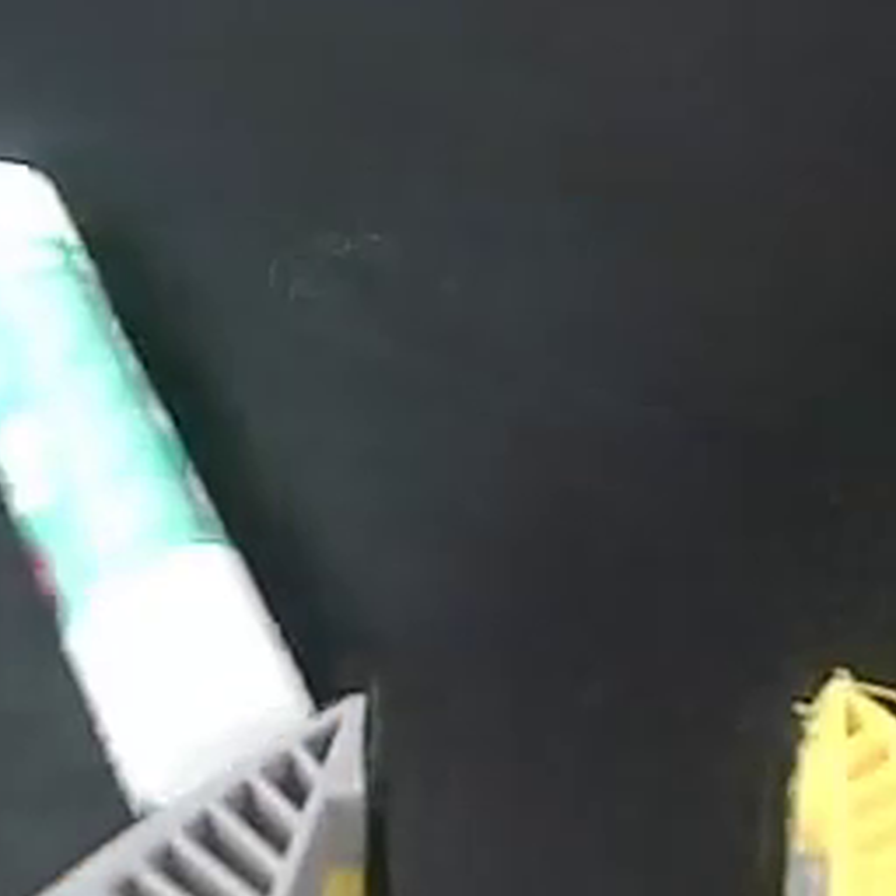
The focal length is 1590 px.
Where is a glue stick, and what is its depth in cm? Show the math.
Pixel: (85, 481)
Opposite edges: (8, 510), (177, 433)
Size in the image = √((177 − 8)² + (510 − 433)²) = 186 px
True size ≈ 2.0 cm
Depth = focal length × true size ÷ size in the image = 1590 × 2.0 ÷ 186 = 17.1 cm
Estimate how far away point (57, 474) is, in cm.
17.2
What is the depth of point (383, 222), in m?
0.20
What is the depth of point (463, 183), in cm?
20.1
